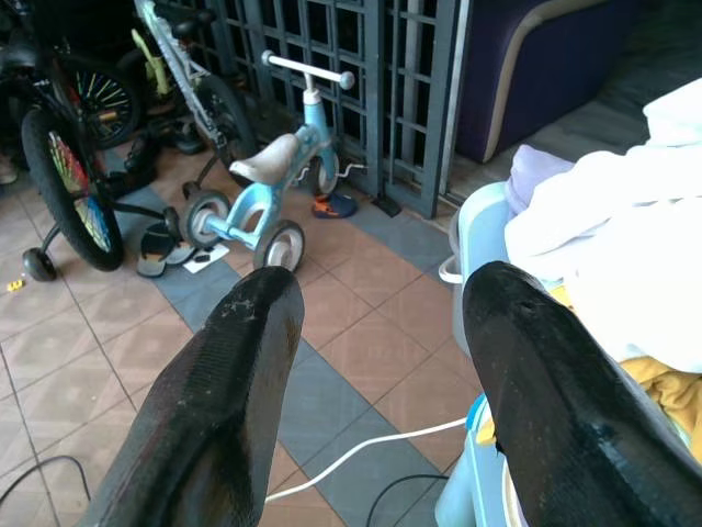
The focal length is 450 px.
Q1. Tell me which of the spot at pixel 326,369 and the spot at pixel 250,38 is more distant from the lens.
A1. the spot at pixel 250,38

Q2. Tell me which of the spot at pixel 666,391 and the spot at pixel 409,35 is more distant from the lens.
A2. the spot at pixel 409,35

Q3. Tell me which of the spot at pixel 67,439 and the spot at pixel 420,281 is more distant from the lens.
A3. the spot at pixel 420,281

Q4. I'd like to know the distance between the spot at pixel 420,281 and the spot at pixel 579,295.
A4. 90.1cm

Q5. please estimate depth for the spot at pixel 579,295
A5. 26.1cm

